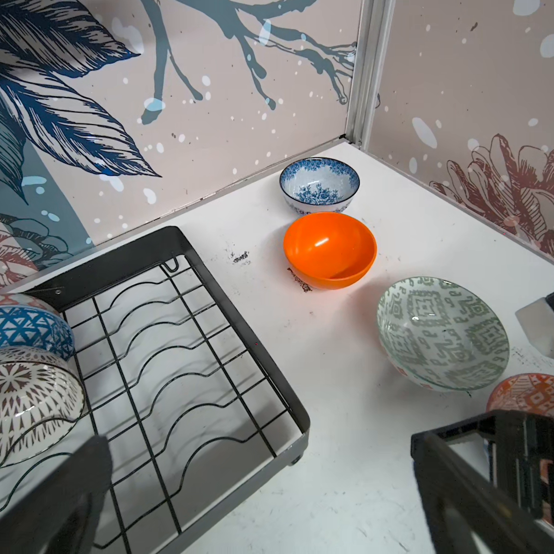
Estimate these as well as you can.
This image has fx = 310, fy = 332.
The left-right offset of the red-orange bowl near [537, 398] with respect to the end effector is 23.5 cm to the right.
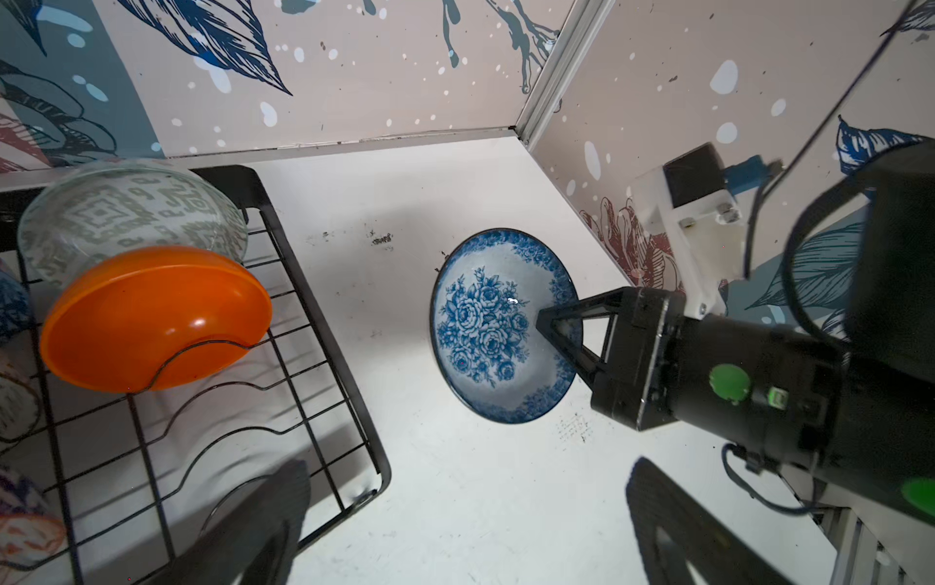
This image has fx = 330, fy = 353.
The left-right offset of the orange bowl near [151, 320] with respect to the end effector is 20.9 cm to the left.
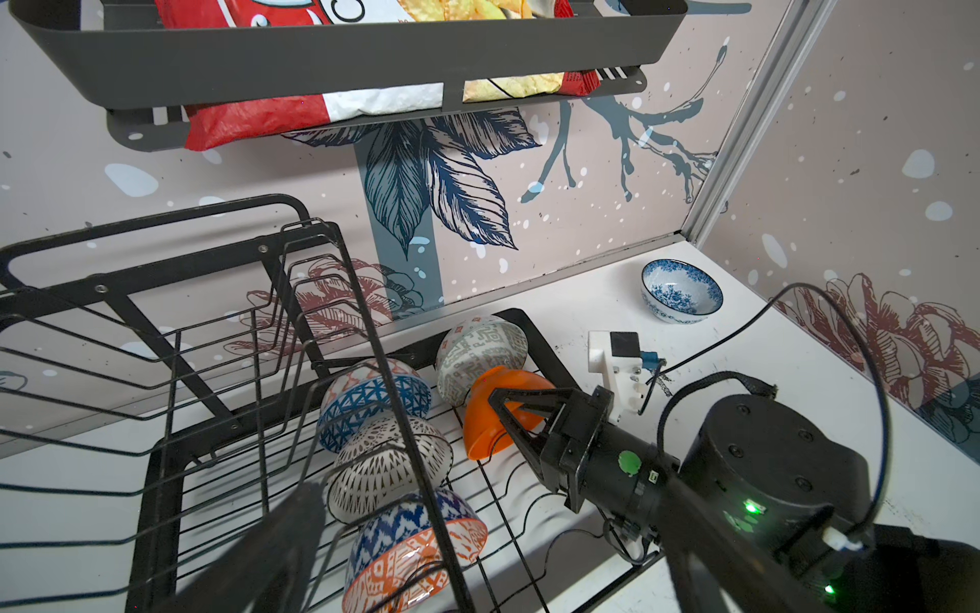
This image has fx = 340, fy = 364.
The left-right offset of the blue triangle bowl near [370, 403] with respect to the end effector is 11.1 cm to the left.
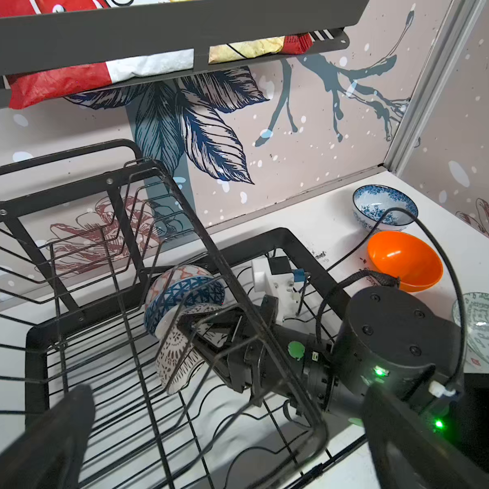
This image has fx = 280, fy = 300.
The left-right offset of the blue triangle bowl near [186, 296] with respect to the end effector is 4.7 cm to the left.
